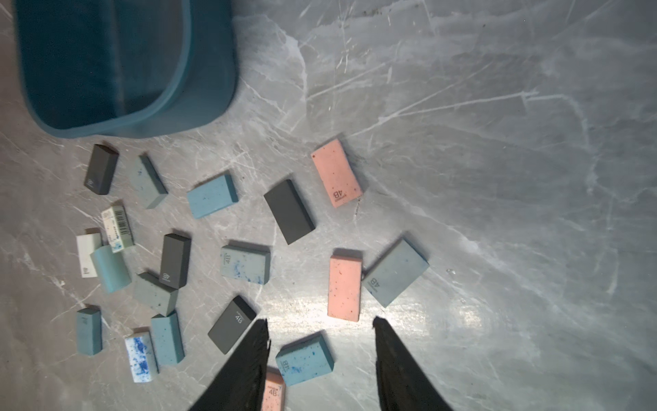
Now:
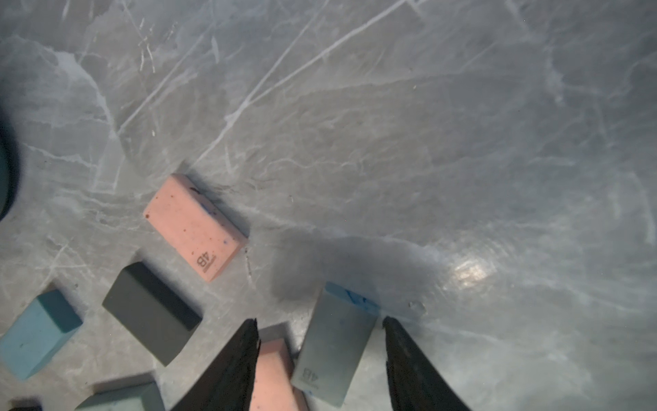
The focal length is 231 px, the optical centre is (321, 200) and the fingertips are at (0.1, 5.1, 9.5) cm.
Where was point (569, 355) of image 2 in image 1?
[532, 337]
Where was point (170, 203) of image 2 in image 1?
[331, 155]
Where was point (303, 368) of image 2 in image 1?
[372, 277]
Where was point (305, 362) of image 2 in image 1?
[374, 275]
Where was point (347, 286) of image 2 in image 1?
[413, 245]
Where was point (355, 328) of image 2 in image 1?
[413, 267]
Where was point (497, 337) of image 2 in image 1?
[493, 310]
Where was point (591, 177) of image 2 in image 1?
[589, 242]
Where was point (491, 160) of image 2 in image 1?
[533, 208]
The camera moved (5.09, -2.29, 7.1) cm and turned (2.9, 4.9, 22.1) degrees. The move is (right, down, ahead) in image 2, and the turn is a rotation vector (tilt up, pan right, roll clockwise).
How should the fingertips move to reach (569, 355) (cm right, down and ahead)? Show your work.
Match in image 1: (532, 337)
Lens distortion: small
Corrected for the turn = (532, 337) rotated by (-2.9, -4.9, -22.1) degrees = (537, 260)
Disparity in y = 260 − 355 = -95 px
Pixels from centre = 260 − 200 = 60 px
Depth = (focal length × move down − pixels from centre × move ahead) / disparity = (231 × (-2.29) − 60 × 7.1) / (-95) = (-528.99 − 426) / (-95) = -954.99 / (-95) = 10.1 cm
Right of the camera ≈ 10.9 cm
Down from the camera ≈ 6.3 cm
From the fingertips = (right, down, depth) − fingertips = (10.9, 6.3, 10.1) − (0.1, 5.1, 9.5) = (10.8, 1.2, 0.6) cm
Would closing now pinch that exact spot? no
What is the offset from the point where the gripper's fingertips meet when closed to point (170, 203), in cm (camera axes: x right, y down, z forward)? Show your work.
Match in image 1: (331, 155)
Lens distortion: small
Corrected for the turn = (331, 155) rotated by (-2.9, -4.9, -22.1) degrees = (296, 170)
Disparity in x = 296 − 170 = 126 px
Pixels from centre = 296 − 321 = -25 px
Depth = (focal length × move right − pixels from centre × move ahead) / disparity = (231 × 5.09 − (-25) × 7.1) / 126 = (1175.79 − (-177.5)) / 126 = 1353.29 / 126 = 10.7 cm
Right of the camera = (x − centre x) × depth / focal length = (170 − 321) × 10.7 / 231 = -7.0 cm
Down from the camera = (y − centre y) × depth / focal length = (203 − 200) × 10.7 / 231 = 0.1 cm
From the fingertips = (right, down, depth) − fingertips = (-7.0, 0.1, 10.7) − (0.1, 5.1, 9.5) = (-7.1, -5.0, 1.2) cm
Would closing now pinch that exact spot? no
